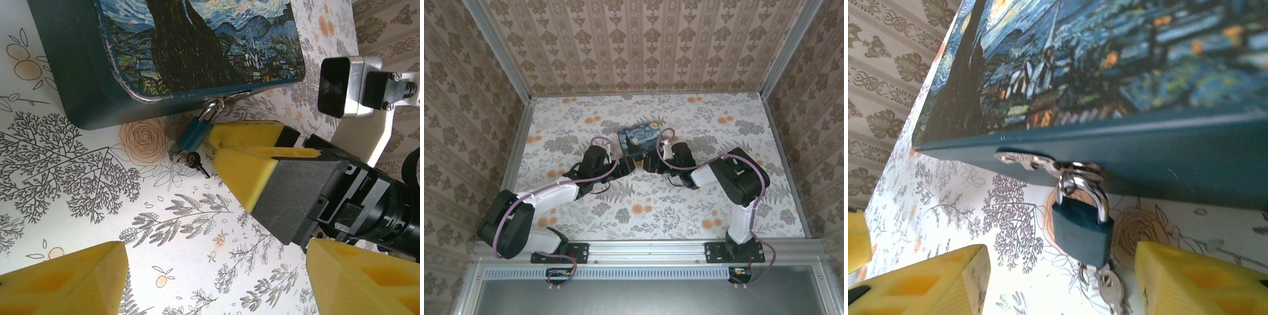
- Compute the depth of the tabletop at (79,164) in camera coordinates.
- 15.2 centimeters
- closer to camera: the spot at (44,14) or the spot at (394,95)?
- the spot at (44,14)
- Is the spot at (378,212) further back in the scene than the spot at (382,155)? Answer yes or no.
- no
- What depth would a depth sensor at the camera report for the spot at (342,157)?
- 14.9 centimeters
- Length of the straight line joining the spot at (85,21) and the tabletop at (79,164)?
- 8.5 centimeters
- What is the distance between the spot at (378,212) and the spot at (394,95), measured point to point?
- 7.9 centimeters
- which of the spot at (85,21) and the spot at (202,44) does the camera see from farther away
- the spot at (202,44)
